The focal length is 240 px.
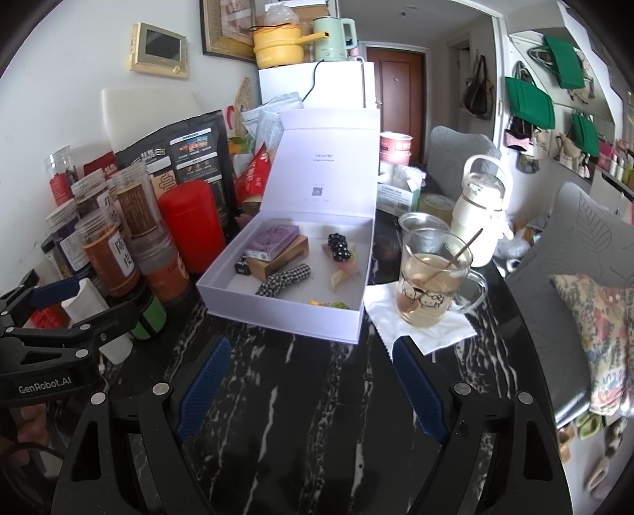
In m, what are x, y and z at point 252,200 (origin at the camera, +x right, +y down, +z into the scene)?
(-0.124, -0.147, 0.488)

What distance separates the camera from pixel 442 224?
1.341 feet

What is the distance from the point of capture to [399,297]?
0.302 meters

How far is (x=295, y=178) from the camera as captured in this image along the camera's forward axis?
469mm

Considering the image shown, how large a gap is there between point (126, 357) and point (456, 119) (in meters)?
3.381

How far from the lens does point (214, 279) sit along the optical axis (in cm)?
34.9

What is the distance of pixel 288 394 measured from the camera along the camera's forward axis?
0.806 feet

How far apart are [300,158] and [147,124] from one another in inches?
15.49

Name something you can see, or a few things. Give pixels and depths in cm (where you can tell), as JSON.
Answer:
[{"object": "glass mug", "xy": [431, 281]}, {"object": "purple card box", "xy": [273, 239], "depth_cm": 38.2}, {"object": "black beaded clip", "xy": [338, 247], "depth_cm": 35.2}, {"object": "checkered hair clip", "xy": [284, 279], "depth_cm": 35.5}, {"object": "open white box", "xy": [277, 313], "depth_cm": 29.6}, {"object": "red canister", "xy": [189, 222], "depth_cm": 35.7}]

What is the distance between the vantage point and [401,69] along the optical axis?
257.7cm

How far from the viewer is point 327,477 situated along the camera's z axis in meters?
0.169

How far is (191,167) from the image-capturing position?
0.414m

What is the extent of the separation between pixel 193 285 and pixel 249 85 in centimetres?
69.0

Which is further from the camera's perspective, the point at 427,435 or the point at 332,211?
the point at 332,211

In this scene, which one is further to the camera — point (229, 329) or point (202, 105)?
point (202, 105)

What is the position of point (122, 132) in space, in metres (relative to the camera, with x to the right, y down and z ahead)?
(-0.409, -0.298, 0.344)

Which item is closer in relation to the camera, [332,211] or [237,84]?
[332,211]

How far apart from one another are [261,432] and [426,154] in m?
4.003
